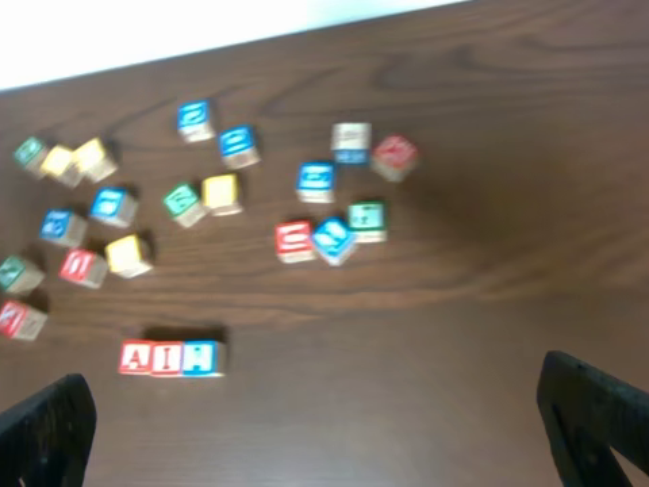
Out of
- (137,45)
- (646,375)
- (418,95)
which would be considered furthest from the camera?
(137,45)

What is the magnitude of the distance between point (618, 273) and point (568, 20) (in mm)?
291

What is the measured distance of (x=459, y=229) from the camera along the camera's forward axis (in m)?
0.43

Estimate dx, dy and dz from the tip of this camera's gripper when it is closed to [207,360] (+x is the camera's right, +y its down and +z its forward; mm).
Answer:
(-100, 70, 293)

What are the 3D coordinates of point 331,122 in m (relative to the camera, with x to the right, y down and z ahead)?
(0.008, -0.134, 0.488)

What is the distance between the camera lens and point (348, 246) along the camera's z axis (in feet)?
1.36

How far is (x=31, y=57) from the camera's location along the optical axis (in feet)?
1.72

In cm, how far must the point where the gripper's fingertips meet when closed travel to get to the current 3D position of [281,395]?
32.4

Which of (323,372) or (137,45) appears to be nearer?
(323,372)

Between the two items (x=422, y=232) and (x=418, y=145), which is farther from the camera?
(x=418, y=145)

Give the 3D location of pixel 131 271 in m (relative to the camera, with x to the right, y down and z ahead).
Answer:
(-0.199, 0.029, 0.442)

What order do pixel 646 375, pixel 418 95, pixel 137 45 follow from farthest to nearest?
pixel 137 45 → pixel 418 95 → pixel 646 375

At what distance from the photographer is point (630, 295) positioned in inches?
15.61

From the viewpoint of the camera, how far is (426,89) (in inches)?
19.23

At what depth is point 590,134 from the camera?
45.1 centimetres

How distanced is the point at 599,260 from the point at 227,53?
0.47m

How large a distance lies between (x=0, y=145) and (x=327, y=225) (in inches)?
17.56

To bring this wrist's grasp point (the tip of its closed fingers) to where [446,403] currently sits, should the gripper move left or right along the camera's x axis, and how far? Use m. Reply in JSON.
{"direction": "right", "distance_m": 0.110}

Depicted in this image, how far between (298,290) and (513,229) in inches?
8.43

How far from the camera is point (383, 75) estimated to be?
0.50 meters

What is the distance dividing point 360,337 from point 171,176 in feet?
0.90

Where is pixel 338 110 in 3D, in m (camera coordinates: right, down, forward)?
(0.015, -0.149, 0.493)

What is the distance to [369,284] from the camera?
42.4 cm

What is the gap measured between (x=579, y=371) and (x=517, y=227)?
0.37 m

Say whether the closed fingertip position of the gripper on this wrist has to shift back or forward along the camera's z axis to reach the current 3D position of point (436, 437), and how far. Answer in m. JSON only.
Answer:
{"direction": "forward", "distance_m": 0.281}

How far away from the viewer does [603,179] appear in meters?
0.43

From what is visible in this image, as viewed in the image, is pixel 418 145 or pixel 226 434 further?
pixel 418 145
